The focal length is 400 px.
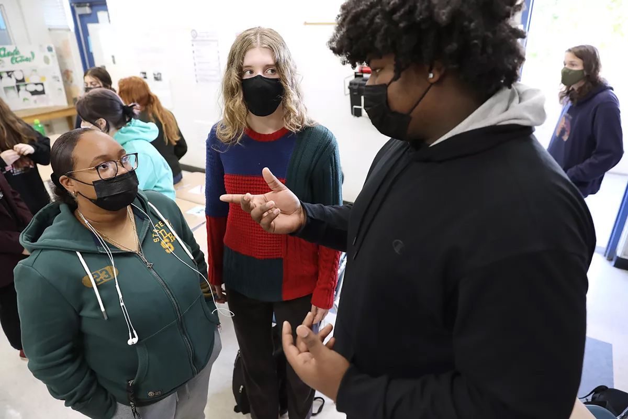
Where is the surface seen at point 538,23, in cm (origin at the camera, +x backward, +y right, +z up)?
(-382, 217, 180)

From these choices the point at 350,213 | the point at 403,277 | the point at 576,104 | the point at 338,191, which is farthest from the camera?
the point at 576,104

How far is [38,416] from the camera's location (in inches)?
85.5

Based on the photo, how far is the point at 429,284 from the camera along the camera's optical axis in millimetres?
682

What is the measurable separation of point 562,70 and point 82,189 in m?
3.06

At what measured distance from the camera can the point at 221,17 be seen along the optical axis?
395cm

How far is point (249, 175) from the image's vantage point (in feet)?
4.87

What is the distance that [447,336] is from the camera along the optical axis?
0.75 meters

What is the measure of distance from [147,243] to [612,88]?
3.10 metres

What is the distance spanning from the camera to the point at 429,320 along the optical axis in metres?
0.73

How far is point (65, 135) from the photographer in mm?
1303

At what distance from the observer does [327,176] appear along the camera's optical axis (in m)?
1.49

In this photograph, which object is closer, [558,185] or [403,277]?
[558,185]

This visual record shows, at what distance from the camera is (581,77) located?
8.95ft

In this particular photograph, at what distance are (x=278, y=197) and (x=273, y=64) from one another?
558 millimetres

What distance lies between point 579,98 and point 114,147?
2.96 m

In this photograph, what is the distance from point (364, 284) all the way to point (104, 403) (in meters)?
1.03

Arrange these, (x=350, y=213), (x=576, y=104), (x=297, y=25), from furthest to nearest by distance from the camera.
(x=297, y=25) → (x=576, y=104) → (x=350, y=213)

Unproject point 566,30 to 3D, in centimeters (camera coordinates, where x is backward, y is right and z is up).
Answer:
(-412, 263, 186)

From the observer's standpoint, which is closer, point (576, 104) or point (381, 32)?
point (381, 32)

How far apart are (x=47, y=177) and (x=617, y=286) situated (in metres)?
4.59

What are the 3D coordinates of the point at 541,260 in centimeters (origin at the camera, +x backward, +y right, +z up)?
(-57, 33, -7)

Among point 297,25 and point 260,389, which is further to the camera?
point 297,25
